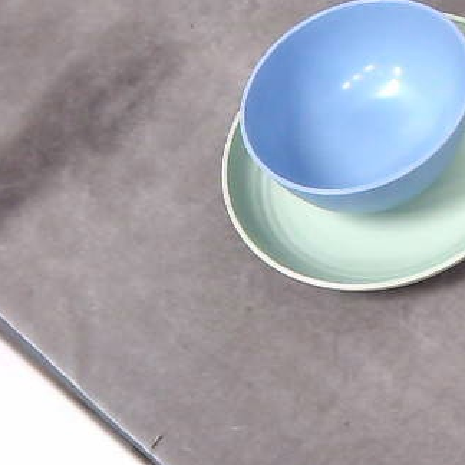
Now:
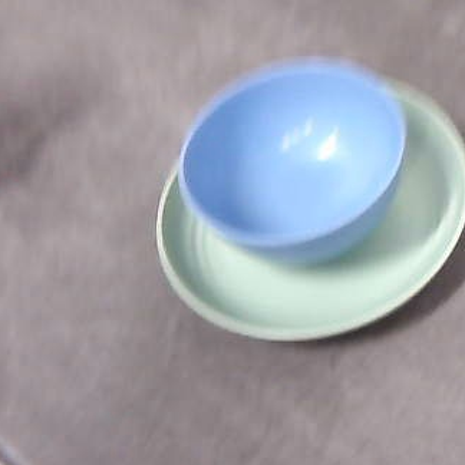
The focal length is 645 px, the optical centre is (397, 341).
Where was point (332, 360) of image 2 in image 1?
[404, 309]
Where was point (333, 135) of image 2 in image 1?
[398, 71]
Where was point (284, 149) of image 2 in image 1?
[347, 88]
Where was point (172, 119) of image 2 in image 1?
[231, 66]
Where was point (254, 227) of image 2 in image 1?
[318, 176]
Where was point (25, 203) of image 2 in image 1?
[93, 161]
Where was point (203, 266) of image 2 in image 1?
[270, 217]
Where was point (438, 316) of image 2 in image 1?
out of view
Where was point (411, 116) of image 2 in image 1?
out of view
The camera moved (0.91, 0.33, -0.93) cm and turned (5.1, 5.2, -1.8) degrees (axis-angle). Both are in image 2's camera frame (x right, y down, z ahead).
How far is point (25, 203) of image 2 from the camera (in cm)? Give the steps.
In image 1: (93, 161)
Lens distortion: small
With the camera's turn undone = (93, 161) rotated by (-5.1, -5.2, 1.8) degrees = (31, 204)
Parallax in x = 31 - 25 = 6 px, too small to triangulate
Depth: about 46.7 cm
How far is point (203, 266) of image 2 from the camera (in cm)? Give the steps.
In image 1: (270, 217)
Lens distortion: small
With the camera's turn undone = (270, 217) rotated by (-5.1, -5.2, 1.8) degrees = (213, 269)
Parallax in x = 213 - 203 = 10 px
Pixels from centre = 213 - 397 = -184 px
Depth = (focal length * move right - pixels from centre * move ahead) / parallax = (645 * 0.91 - (-184) * (-0.93)) / 10 = (586.95 - 171.12) / 10 = 415.83 / 10 = 41.6 cm
